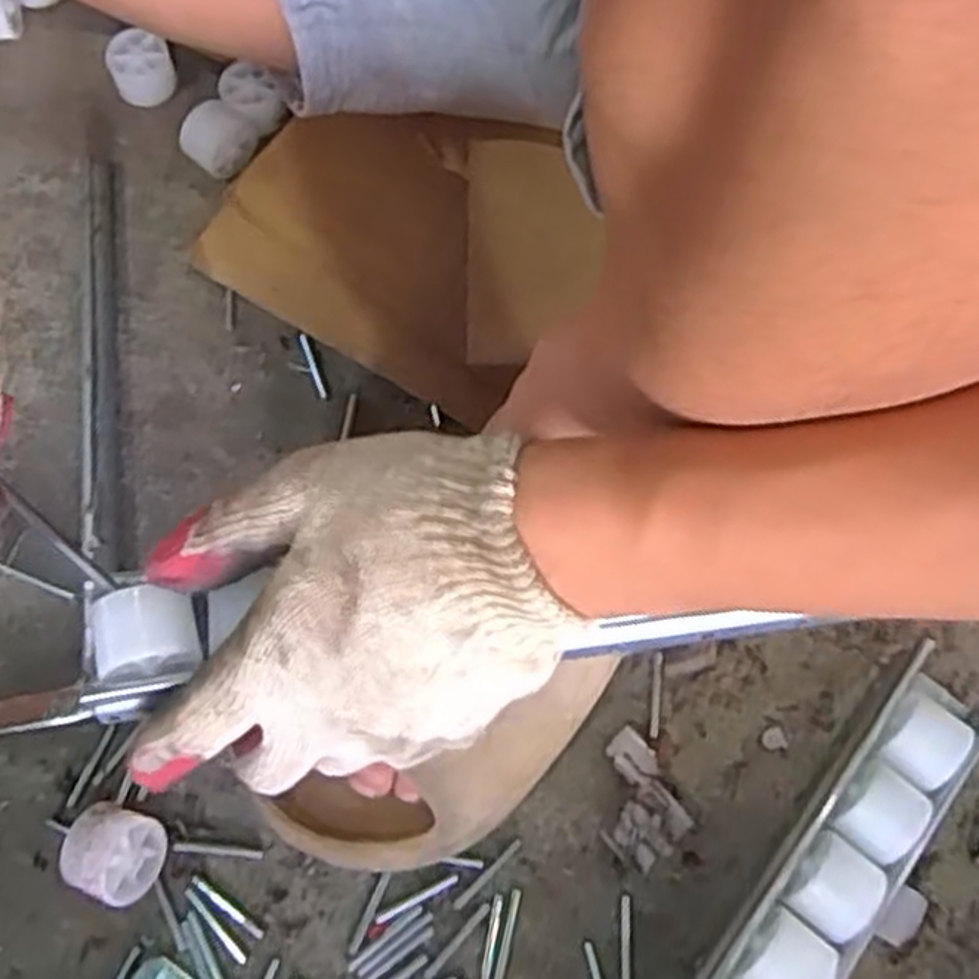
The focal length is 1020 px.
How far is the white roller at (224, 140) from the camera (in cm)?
55.5
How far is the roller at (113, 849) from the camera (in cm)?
41.9
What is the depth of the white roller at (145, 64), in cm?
57.7
